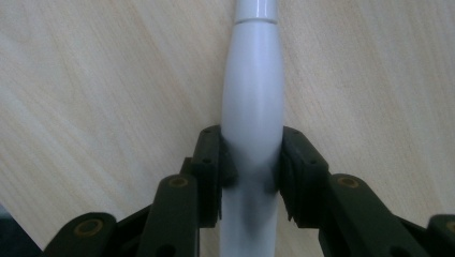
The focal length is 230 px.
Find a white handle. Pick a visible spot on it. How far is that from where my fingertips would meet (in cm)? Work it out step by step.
Where the fingertips would meet: pixel (245, 142), depth ~ 11.2 cm
White handle: pixel (252, 107), depth ~ 8.2 cm
Ahead = object depth - fingertip depth = 8.2 - 11.2 = -3.0 cm
Right of the fingertips ~ 0.0 cm
Down from the fingertips ~ -1.4 cm
Distance = sqrt(ahead**2 + right**2 + down**2) = sqrt((-3.0)**2 + 0.0**2 + (-1.4)**2) = 3.3 cm
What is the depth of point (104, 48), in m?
0.101
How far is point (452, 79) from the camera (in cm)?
10.7
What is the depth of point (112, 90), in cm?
10.6
